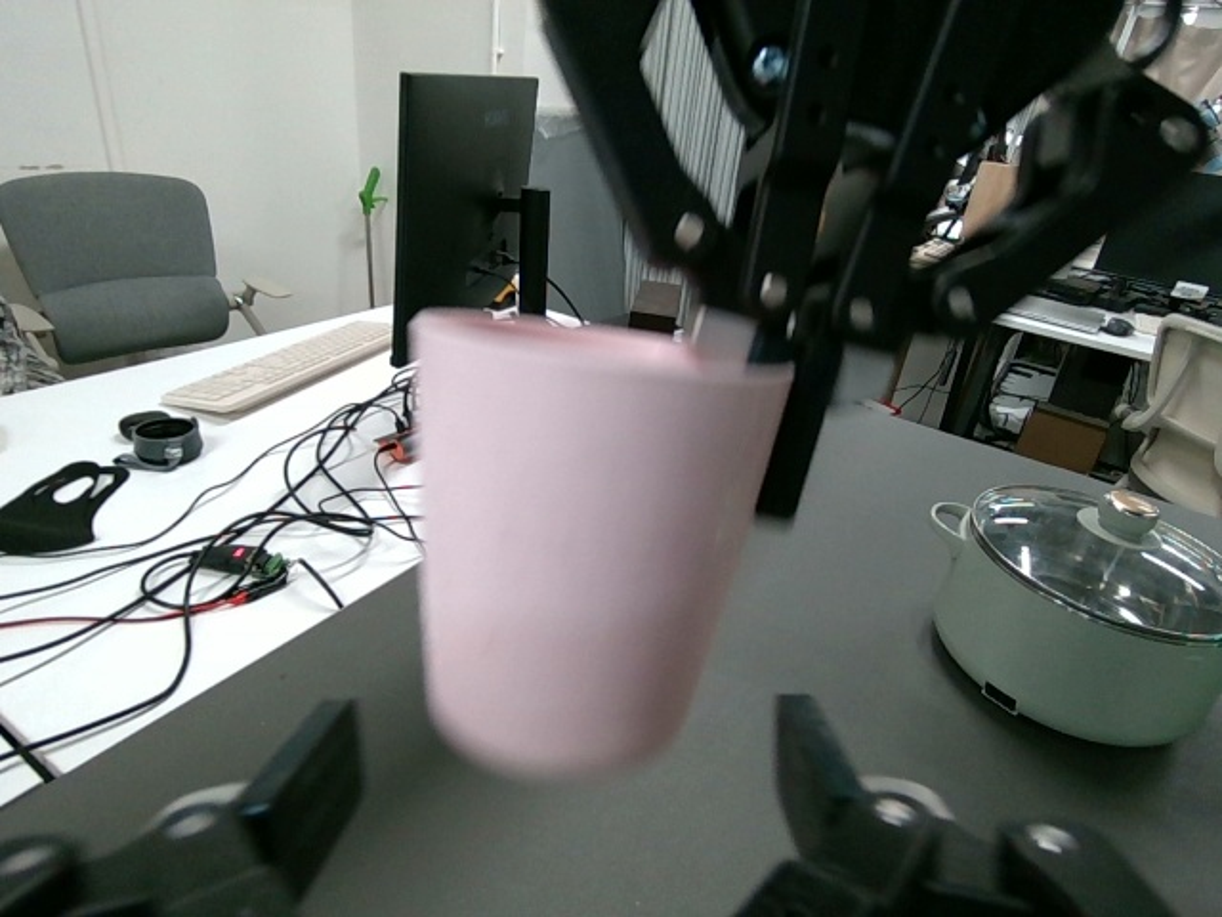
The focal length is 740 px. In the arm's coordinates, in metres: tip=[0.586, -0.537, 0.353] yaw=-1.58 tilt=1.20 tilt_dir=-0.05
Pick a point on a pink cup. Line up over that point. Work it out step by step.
Pink cup: at (596, 457)
Where the gripper would land: (571, 746)
Error right in the picture ≈ -0.001 m
Error up in the picture ≈ -0.003 m
Picture right, in the arm's axes = (cos(yaw), sin(yaw)) = (cos(-1.58), sin(-1.58)) = (-0.009, -1.000)
Picture up, in the arm's axes = (-sin(yaw), cos(yaw)) = (1.000, -0.009)
Move = error right · picture right + error up · picture up = -0.001 · (-0.009, -1.000) + (-0.003) · (1.000, -0.009) = (-0.003, 0.001) m
Goal = tip + move = (0.586, -0.537) + (-0.003, 0.001) = (0.583, -0.536) m
Length of the move = √((-0.003)² + 0.001²) = 0.003 m
Lined up already (within 0.02 m)? 0.003 < 0.02, so yes
